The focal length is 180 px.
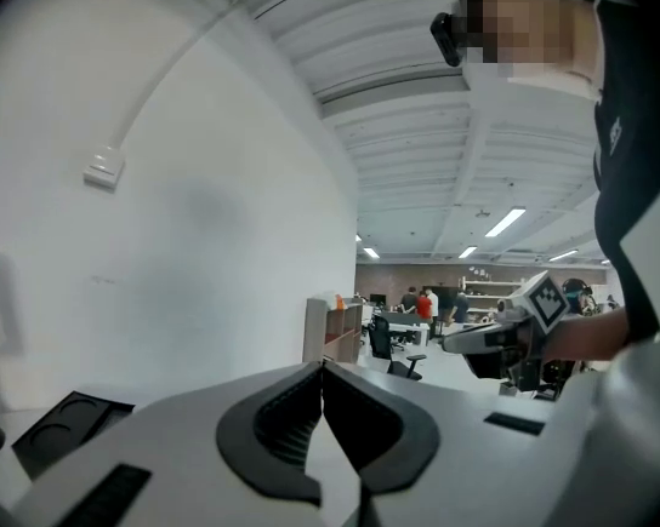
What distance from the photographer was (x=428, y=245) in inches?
192.49

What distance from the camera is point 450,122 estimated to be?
1.319 meters

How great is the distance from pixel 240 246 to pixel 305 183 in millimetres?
645

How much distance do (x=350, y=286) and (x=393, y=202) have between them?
195.7 cm

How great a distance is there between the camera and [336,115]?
4.115 feet

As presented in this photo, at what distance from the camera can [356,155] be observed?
79.04 inches

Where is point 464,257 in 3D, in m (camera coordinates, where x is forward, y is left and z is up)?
(4.516, -3.742, 0.205)

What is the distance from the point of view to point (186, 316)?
455mm

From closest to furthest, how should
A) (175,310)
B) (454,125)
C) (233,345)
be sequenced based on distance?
1. (175,310)
2. (233,345)
3. (454,125)

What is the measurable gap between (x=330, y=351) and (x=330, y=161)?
5.269ft

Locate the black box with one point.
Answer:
[69, 422]

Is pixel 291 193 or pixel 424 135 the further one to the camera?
pixel 424 135

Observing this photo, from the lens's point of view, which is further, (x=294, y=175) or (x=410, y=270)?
(x=410, y=270)

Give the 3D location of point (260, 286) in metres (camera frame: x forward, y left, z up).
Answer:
(0.757, 0.303, -0.099)

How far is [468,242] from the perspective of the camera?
416.3 cm

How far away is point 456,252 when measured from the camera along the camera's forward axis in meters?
4.566

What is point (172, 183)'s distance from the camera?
0.416m

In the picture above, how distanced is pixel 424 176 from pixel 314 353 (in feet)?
8.241
